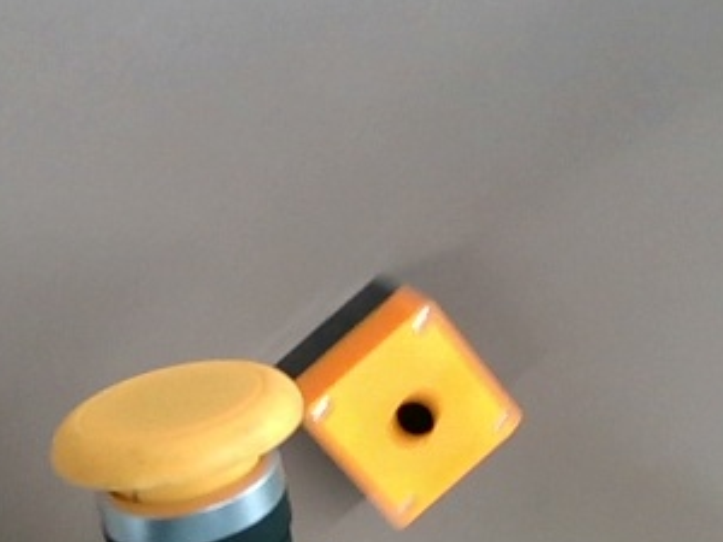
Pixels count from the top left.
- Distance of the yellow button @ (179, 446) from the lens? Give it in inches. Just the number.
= 5.5
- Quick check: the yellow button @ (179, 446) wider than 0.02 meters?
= yes
